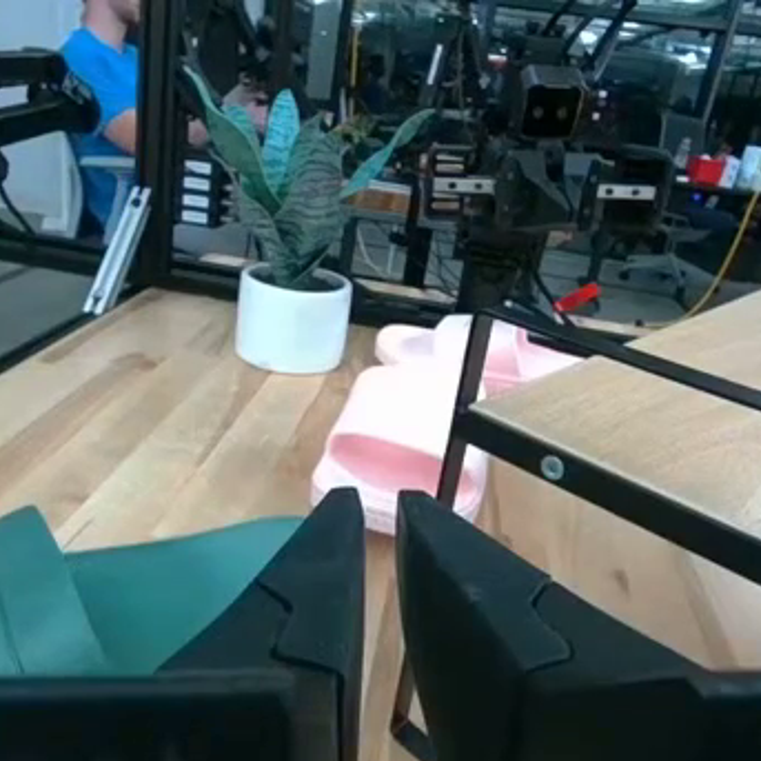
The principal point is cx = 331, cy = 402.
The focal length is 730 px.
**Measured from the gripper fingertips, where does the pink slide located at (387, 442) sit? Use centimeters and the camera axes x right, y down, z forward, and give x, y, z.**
2.6, 1.1, 32.1

